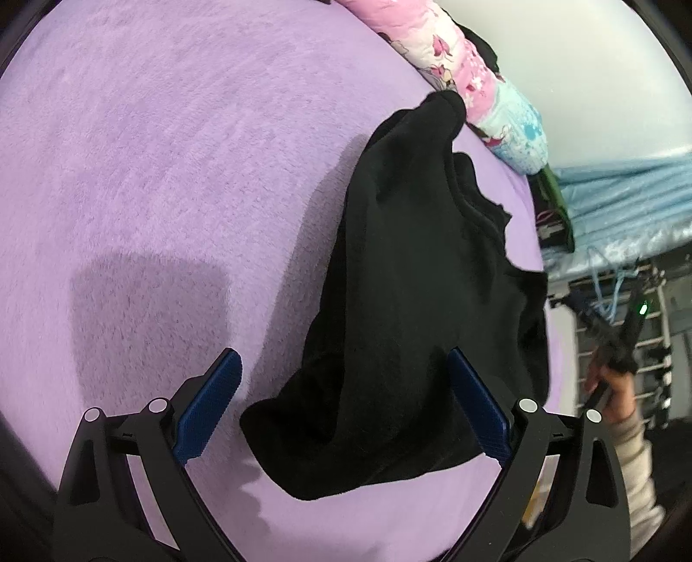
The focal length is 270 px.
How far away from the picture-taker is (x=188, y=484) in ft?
0.134

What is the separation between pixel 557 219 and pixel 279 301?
116.6 centimetres

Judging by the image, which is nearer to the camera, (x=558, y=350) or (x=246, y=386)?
(x=246, y=386)

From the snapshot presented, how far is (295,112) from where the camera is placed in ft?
0.662

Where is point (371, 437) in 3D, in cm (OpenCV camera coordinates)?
(1.1, 5.9, 9.1)

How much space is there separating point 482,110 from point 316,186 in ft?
2.360

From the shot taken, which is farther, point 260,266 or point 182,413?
point 260,266

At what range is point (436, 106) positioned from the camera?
160 mm

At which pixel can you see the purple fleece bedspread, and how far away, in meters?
(152, 173), 0.115 meters

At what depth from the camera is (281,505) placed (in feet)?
0.404

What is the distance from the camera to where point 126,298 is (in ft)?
0.325

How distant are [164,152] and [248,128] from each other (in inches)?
2.71

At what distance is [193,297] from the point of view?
0.124m

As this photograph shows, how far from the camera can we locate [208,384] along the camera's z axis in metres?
0.081

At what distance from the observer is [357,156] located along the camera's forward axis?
242 mm

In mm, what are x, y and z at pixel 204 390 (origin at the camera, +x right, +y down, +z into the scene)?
(-46, 36, 77)

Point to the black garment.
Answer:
(411, 281)

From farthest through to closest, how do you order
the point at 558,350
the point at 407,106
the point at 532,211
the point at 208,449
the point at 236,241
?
the point at 532,211, the point at 558,350, the point at 407,106, the point at 236,241, the point at 208,449

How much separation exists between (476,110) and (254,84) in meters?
0.693
